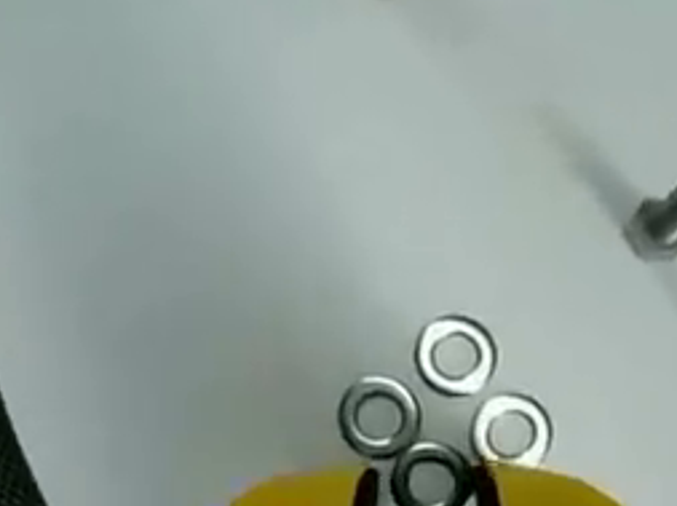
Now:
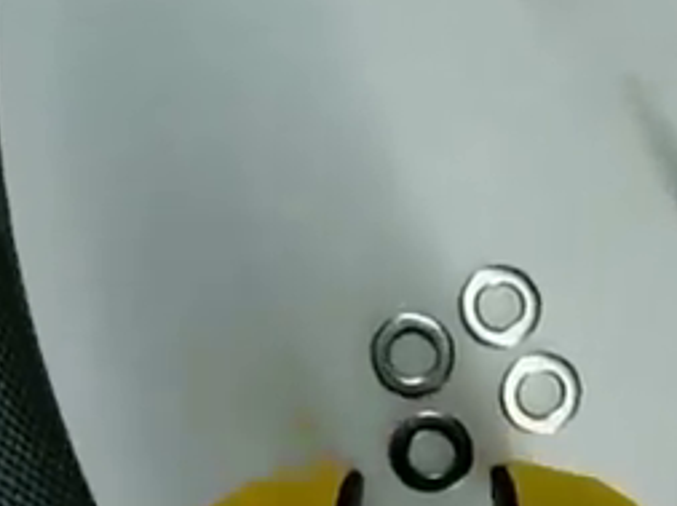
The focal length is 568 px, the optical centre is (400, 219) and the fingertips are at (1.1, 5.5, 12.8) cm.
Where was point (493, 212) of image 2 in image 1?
[437, 264]
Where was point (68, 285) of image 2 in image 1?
[47, 395]
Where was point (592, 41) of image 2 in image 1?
[505, 83]
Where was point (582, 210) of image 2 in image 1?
[521, 248]
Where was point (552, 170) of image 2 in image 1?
[486, 214]
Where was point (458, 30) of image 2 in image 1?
[375, 96]
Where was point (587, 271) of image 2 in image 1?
[538, 305]
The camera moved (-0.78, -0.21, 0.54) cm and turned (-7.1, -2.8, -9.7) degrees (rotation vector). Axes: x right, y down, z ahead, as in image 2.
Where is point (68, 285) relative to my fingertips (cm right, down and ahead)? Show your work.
In image 1: (47, 395)
Lens distortion: too large to triangulate
Depth by eye ≈ 13.4 cm
Right of the camera ≈ -9.0 cm
Down from the camera ≈ 1.8 cm
Offset = (right, down, depth) - fingertips = (-9.0, 1.8, 13.4) - (1.1, 5.5, 12.8) = (-10.1, -3.7, 0.6) cm
Between the fingers? no
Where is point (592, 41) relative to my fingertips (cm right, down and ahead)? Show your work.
In image 1: (505, 83)
Lens distortion: too large to triangulate
Depth by eye ≈ 14.8 cm
Right of the camera ≈ 5.4 cm
Down from the camera ≈ -5.0 cm
Offset = (right, down, depth) - fingertips = (5.4, -5.0, 14.8) - (1.1, 5.5, 12.8) = (4.3, -10.5, 2.0) cm
Between the fingers? no
